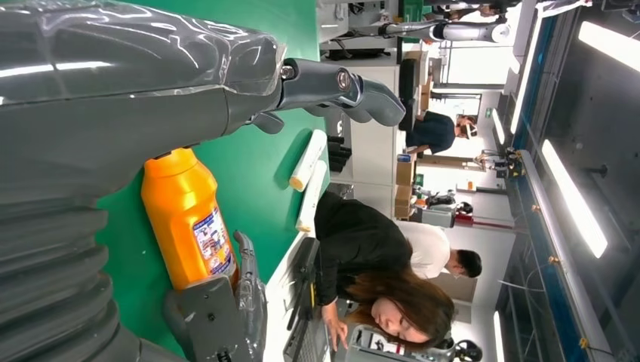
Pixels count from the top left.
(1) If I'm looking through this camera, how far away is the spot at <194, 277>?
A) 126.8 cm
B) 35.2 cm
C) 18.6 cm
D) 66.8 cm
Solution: B
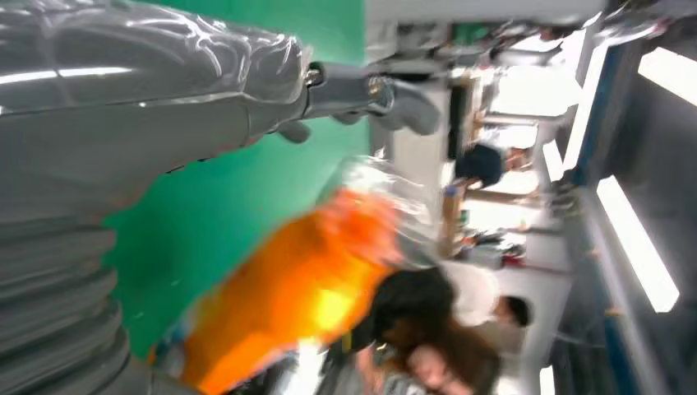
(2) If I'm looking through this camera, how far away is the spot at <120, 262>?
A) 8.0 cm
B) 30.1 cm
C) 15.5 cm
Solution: B
